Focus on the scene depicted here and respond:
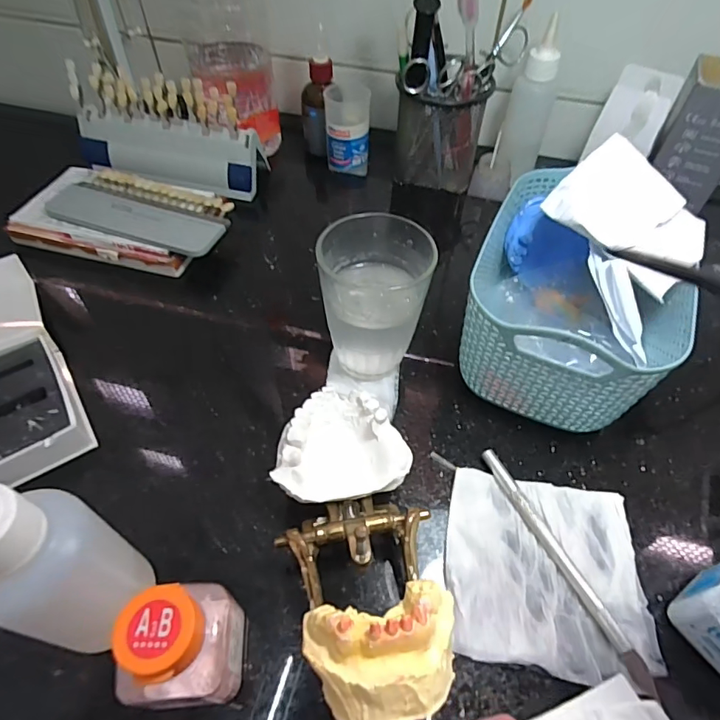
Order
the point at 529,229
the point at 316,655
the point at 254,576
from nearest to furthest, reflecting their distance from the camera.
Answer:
1. the point at 316,655
2. the point at 254,576
3. the point at 529,229

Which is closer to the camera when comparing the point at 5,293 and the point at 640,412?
the point at 640,412

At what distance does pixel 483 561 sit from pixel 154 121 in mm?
449

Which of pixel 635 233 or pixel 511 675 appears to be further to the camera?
pixel 635 233

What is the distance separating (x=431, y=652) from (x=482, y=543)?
0.317 feet

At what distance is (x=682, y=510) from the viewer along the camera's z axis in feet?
0.917

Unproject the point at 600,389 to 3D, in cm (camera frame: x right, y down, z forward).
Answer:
(12.9, 1.6, 25.9)

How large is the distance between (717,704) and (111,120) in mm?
595

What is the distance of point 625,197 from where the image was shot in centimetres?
28.8

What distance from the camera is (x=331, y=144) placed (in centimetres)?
48.5

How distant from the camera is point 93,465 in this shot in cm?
29.1

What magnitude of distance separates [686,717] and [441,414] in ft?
0.611

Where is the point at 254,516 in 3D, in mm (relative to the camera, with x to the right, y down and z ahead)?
(-59, 89, 273)

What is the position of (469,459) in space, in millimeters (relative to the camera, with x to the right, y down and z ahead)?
(68, 62, 298)

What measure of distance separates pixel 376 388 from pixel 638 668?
0.653ft

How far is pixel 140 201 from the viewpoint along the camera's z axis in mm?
406

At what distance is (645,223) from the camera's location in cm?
28.7

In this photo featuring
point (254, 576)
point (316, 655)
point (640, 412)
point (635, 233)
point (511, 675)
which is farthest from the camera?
point (640, 412)

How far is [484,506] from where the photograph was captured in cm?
27.7

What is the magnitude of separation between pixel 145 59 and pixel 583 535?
0.678m

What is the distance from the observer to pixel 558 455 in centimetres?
30.1

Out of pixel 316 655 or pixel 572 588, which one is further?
pixel 572 588

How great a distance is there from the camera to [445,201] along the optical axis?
0.509m
